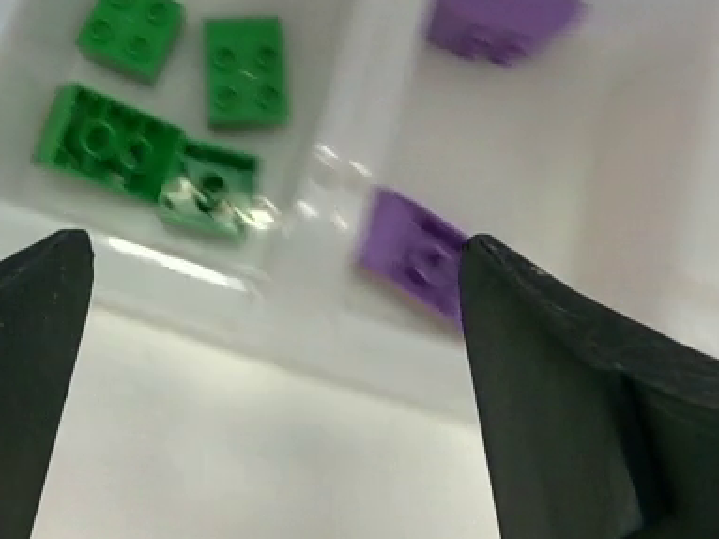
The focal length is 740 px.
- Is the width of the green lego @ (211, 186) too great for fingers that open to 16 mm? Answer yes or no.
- Yes
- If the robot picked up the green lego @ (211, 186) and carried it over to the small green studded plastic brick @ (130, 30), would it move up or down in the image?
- Up
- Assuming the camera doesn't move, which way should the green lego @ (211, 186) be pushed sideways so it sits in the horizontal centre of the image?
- Right
